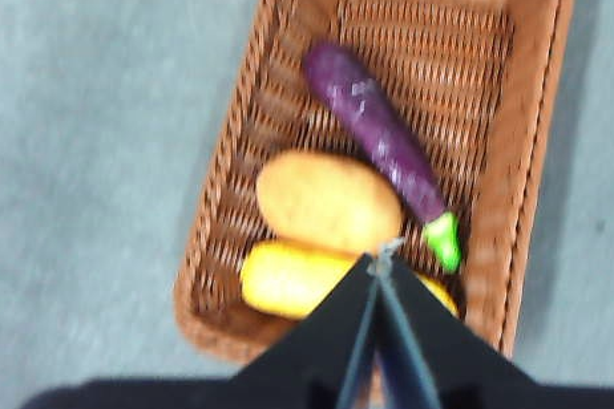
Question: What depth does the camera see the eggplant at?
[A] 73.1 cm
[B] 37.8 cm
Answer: B

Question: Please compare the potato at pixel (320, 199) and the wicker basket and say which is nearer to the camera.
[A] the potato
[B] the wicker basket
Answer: A

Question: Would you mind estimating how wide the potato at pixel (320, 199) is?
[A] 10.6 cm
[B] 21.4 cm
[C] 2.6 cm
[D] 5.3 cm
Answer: D

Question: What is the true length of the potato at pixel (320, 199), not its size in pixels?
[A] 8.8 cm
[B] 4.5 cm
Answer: A

